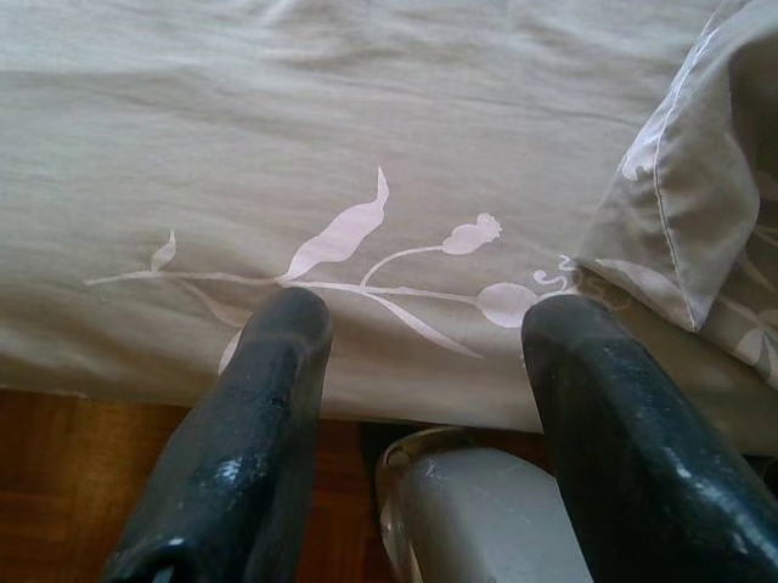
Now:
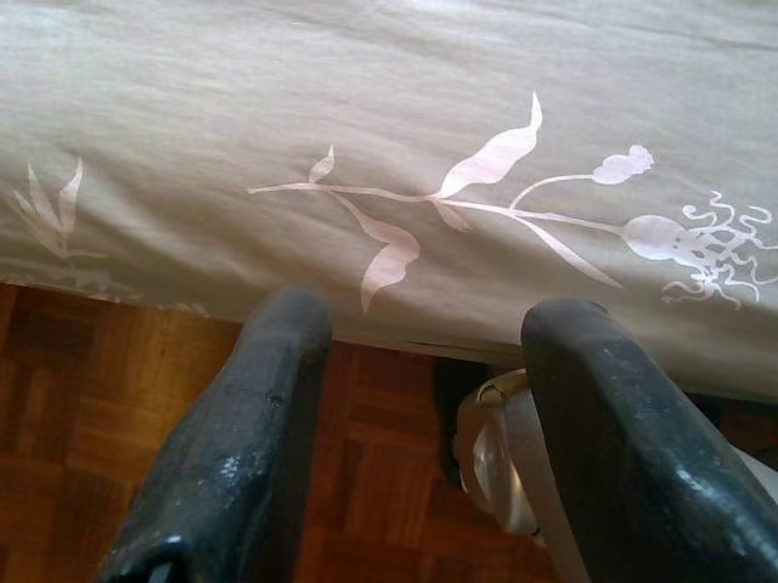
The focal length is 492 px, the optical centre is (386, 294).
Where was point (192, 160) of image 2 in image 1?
[21, 253]
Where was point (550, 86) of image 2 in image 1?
[394, 160]
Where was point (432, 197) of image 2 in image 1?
[280, 279]
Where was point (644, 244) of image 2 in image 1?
[499, 312]
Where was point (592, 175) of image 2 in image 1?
[442, 246]
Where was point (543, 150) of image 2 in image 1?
[391, 223]
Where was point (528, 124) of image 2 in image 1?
[374, 199]
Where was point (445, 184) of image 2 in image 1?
[293, 264]
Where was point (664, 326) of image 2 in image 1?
[529, 392]
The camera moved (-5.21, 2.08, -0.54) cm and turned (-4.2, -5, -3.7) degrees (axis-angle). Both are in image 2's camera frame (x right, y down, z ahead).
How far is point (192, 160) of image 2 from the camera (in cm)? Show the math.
Same point in image 1: (21, 253)
Lens distortion: small
Without the rotation = (21, 253) rotated by (4.2, 5, 3.7) degrees = (85, 199)
Parallax in x = 85 - 192 = -107 px
Pixels from centre = 85 - 386 = -301 px
Depth = (focal length * move right - pixels from centre * move ahead) / parallax = (492 * (-5.21) - (-301) * (-0.54)) / (-107) = (-2563.32 - 162.54) / (-107) = -2725.86 / (-107) = 25.5 cm
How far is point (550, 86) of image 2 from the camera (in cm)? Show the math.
Same point in image 1: (394, 160)
Lens distortion: small
Without the rotation = (394, 160) rotated by (4.2, 5, 3.7) degrees = (448, 122)
Parallax in x = 448 - 550 = -102 px
Pixels from centre = 448 - 386 = 62 px
Depth = (focal length * move right - pixels from centre * move ahead) / parallax = (492 * (-5.21) - 62 * (-0.54)) / (-102) = (-2563.32 - (-33.48)) / (-102) = -2529.84 / (-102) = 24.8 cm
